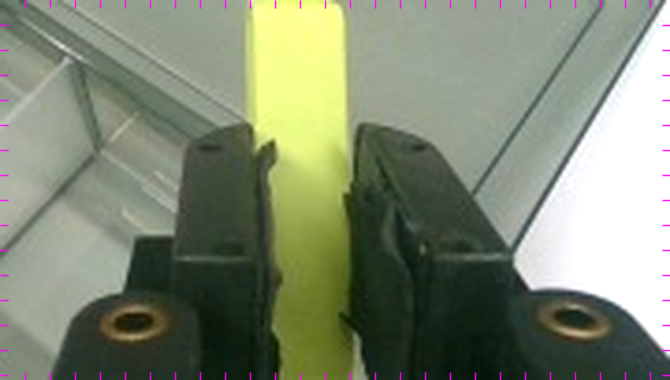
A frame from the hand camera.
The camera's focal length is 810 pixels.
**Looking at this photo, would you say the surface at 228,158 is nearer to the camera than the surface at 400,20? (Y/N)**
Y

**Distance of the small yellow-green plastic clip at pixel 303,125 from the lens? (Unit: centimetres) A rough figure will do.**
9 cm

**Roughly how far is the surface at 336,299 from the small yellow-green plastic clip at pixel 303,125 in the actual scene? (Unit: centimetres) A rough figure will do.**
2 cm

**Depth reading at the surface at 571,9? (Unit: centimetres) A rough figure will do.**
24 cm

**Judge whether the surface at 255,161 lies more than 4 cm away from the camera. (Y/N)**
Y

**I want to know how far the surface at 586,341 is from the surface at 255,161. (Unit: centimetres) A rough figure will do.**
4 cm

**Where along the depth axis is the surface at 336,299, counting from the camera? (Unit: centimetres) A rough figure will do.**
9 cm

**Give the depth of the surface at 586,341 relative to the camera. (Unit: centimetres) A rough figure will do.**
7 cm

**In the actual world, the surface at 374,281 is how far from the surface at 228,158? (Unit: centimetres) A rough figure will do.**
2 cm

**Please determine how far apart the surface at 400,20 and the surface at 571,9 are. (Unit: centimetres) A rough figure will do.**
5 cm

